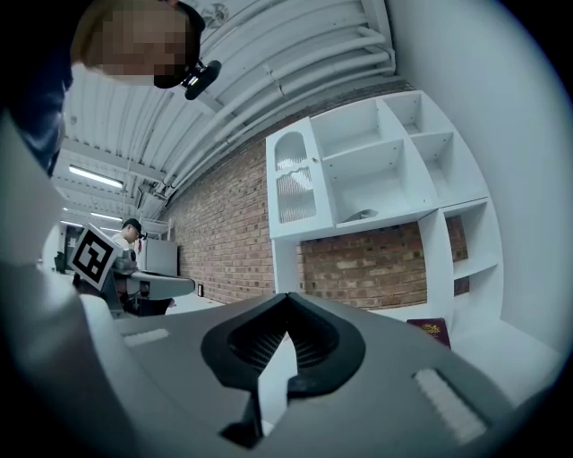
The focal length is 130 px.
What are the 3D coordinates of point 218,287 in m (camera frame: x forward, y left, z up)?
(1.267, 0.749, -0.640)

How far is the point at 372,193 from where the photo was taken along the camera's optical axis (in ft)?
2.171

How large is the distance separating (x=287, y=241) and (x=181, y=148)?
2374mm

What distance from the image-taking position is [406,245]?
593 millimetres

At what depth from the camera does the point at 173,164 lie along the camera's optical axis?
1.916 metres

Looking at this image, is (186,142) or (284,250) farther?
(186,142)

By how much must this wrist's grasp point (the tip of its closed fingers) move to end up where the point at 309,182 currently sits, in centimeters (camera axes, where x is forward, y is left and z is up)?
(47.4, -9.8, 25.5)

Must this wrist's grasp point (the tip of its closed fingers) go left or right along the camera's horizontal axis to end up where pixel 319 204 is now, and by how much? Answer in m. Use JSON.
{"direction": "right", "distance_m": 0.130}

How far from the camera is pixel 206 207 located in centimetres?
161.8

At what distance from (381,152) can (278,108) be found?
1.090 meters

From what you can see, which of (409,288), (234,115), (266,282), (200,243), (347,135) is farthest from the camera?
(200,243)

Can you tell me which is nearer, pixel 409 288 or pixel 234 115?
pixel 409 288

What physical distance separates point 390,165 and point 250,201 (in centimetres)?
109.7

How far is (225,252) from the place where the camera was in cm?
127.6

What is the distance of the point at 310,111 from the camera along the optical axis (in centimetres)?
104.6

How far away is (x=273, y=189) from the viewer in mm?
666

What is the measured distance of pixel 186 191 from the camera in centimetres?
217.3

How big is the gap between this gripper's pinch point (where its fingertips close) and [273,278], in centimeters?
91.9

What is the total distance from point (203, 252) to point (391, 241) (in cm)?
184.3

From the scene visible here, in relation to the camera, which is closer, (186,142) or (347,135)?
(347,135)

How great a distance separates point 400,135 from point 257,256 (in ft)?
3.849

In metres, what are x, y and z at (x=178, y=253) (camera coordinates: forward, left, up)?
(1.958, 1.926, -0.462)

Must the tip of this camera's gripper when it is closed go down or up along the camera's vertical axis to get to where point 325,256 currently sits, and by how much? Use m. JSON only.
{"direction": "down", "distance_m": 0.126}

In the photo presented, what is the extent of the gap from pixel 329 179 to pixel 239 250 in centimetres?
95.0

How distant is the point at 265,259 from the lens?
101.9cm

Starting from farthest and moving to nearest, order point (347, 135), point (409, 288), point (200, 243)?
point (200, 243) > point (347, 135) > point (409, 288)

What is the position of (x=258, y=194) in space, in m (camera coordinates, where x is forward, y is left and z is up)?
(1.164, 0.271, 0.291)
